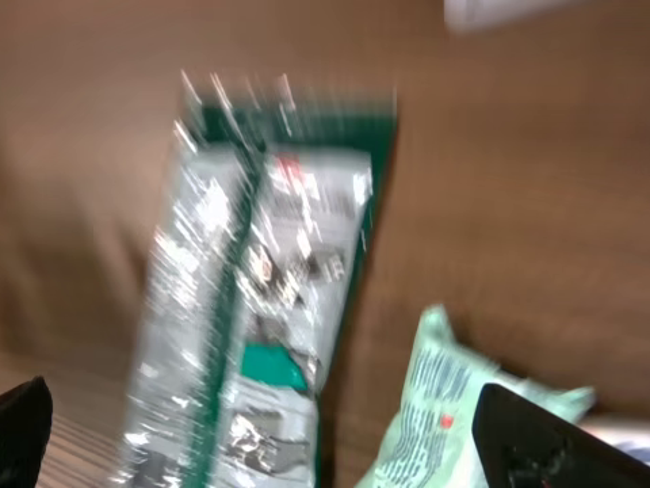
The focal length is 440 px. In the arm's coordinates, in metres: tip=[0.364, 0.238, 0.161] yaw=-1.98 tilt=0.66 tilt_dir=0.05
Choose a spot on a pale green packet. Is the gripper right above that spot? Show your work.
Pale green packet: at (427, 453)
Where the gripper would land: (360, 347)
Error right in the picture ≈ 0.034 m
Error up in the picture ≈ -0.050 m
Picture right, in the arm's axes = (cos(yaw), sin(yaw)) = (cos(-1.98), sin(-1.98)) = (-0.398, -0.917)
Picture up, in the arm's axes = (-sin(yaw), cos(yaw)) = (0.917, -0.398)
Move = error right × picture right + error up × picture up = 0.034 × (-0.398, -0.917) + (-0.050) × (0.917, -0.398) = (-0.059, -0.011) m
Goal = tip + move = (0.364, 0.238) + (-0.059, -0.011) = (0.305, 0.227) m
Distance to move = √((-0.059)² + (-0.011)²) = 0.060 m
Lined up (within 0.02 m)? 0.060 ≥ 0.02, so no
